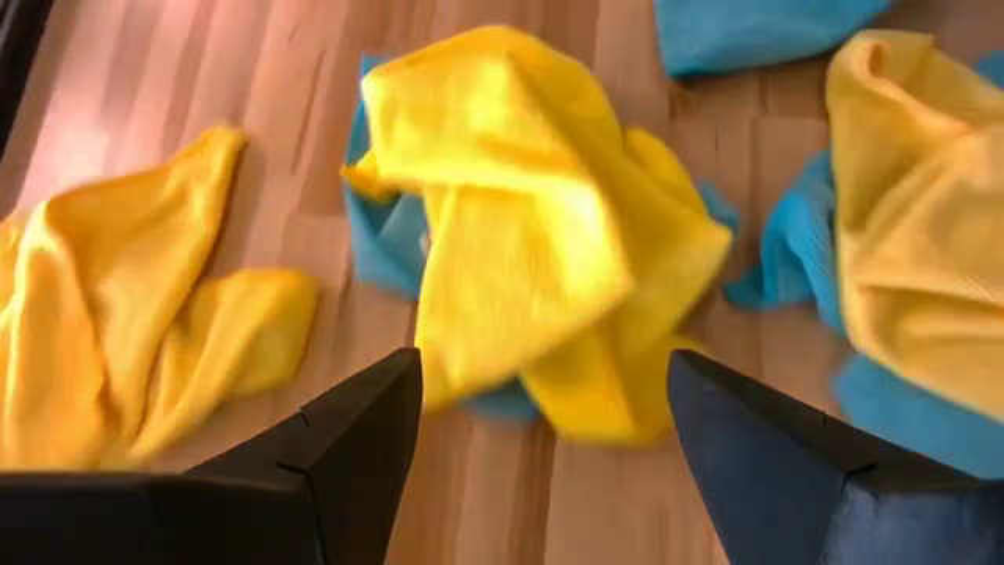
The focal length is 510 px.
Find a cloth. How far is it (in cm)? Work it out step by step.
Pixel: (723, 36)
Edge pixels: (658, 38), (846, 38)
Size in the image = 846 − 658 = 188 px
Actual size ≈ 9.5 cm
Depth = focal length × actual size ÷ size in the image = 510 × 9.5 ÷ 188 = 25.8 cm
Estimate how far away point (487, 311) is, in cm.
22.8
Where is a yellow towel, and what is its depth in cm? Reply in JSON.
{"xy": [581, 244], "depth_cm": 21.4}
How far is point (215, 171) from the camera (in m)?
0.311
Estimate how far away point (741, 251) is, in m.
0.264
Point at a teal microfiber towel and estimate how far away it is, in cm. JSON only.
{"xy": [890, 408], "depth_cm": 22.4}
